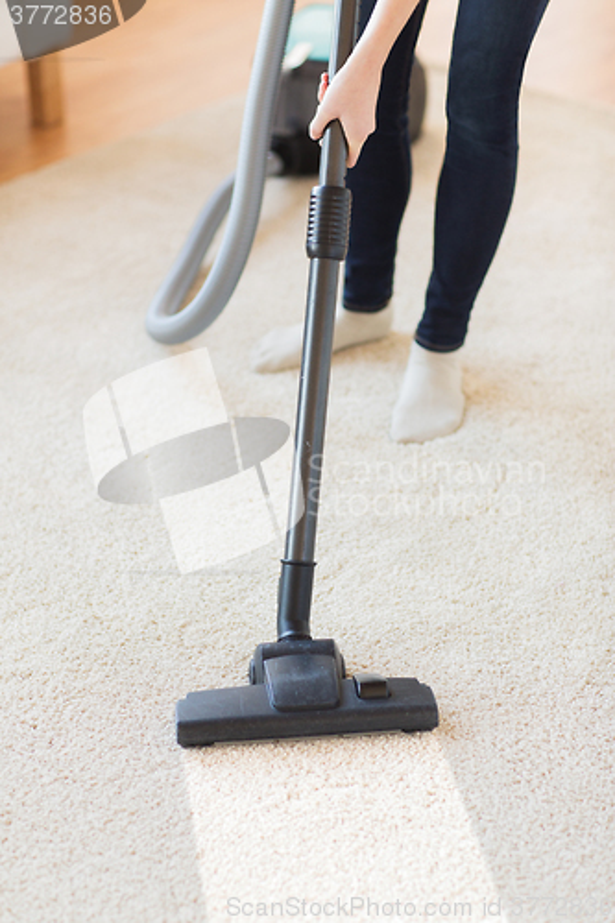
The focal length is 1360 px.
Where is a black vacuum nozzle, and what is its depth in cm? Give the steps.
Position in the image: (303, 700)
Edge pixels: (178, 707), (433, 695)
Apparent size = √((433 − 178)² + (707 − 695)²) = 255 px
Real size ≈ 26.6 cm
Depth = focal length × real size ÷ apparent size = 1360 × 26.6 ÷ 255 = 141.9 cm
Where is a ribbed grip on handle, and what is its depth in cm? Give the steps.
Position in the image: (329, 224)
Edge pixels: (325, 259), (333, 187)
Apparent size = √((333 − 325)² + (259 − 187)²) = 72 px
Real size ≈ 7.7 cm
Depth = focal length × real size ÷ apparent size = 1360 × 7.7 ÷ 72 = 145.4 cm
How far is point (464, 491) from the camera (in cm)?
182.8
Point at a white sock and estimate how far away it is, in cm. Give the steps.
Position in the image: (342, 338)
Edge pixels: (252, 359), (392, 316)
Apparent size = √((392 − 252)² + (359 − 316)²) = 146 px
Real size ≈ 22.6 cm
Depth = focal length × real size ÷ apparent size = 1360 × 22.6 ÷ 146 = 210.5 cm
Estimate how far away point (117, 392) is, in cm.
200.4
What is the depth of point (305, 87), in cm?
265.2
